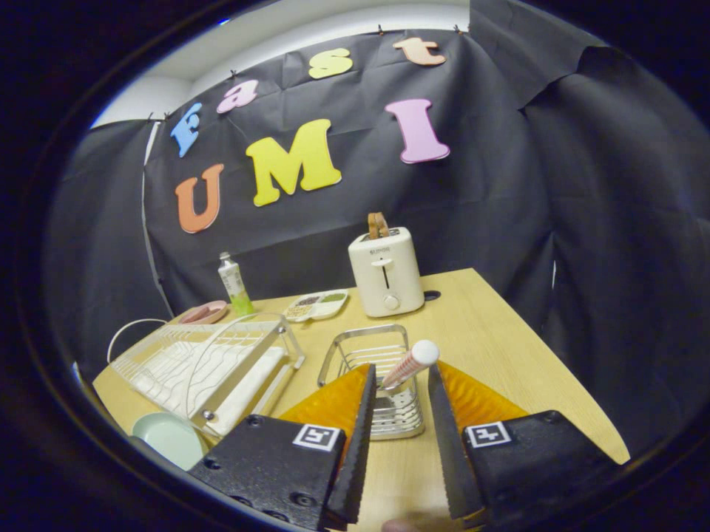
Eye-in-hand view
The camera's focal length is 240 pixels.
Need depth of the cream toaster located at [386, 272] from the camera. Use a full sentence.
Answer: Relative to the camera, the cream toaster located at [386, 272] sits at a depth of 42.0 centimeters.
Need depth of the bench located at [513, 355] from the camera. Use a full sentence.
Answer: Relative to the camera, the bench located at [513, 355] sits at a depth of 21.9 centimeters.
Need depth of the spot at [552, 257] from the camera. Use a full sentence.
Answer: Relative to the camera, the spot at [552, 257] sits at a depth of 65.2 centimeters.
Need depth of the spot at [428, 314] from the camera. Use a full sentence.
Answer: Relative to the camera, the spot at [428, 314] sits at a depth of 42.1 centimeters.
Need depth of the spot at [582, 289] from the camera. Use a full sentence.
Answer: Relative to the camera, the spot at [582, 289] sits at a depth of 49.5 centimeters.
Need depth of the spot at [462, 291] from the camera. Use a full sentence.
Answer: Relative to the camera, the spot at [462, 291] sits at a depth of 49.8 centimeters.
